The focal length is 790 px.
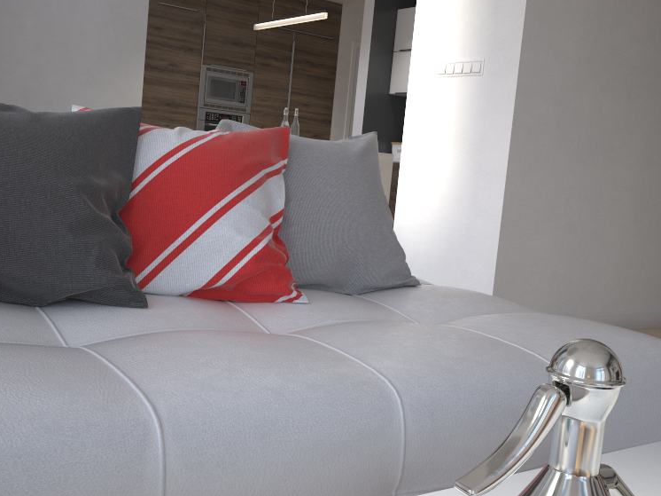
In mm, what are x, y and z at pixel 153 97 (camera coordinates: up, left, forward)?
(1460, 1713, 7568)

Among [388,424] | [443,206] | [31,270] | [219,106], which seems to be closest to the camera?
[388,424]

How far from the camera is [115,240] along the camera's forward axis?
1.55 m

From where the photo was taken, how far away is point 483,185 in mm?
3718

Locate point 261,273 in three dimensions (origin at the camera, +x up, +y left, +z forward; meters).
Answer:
(-0.06, 0.15, 1.73)

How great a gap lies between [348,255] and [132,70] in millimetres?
5996

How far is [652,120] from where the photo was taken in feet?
13.8

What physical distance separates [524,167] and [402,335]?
234 cm

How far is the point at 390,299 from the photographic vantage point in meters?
1.99

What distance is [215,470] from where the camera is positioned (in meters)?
1.06

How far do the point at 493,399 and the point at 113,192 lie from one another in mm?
860

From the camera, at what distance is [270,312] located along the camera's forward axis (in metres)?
1.69

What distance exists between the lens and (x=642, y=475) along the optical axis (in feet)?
2.87

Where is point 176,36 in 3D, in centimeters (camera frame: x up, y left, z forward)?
(206, 150, 762)

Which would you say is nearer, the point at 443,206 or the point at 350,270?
the point at 350,270

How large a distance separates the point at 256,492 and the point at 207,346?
11.0 inches

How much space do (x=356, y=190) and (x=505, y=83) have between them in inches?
72.7

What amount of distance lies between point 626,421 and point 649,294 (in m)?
3.05

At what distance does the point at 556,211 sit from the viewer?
3848 mm

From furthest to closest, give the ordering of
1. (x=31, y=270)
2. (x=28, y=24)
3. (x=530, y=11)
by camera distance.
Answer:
(x=28, y=24) → (x=530, y=11) → (x=31, y=270)

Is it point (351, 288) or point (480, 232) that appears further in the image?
point (480, 232)

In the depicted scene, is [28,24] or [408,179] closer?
[408,179]

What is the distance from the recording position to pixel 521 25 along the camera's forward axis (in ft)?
11.6
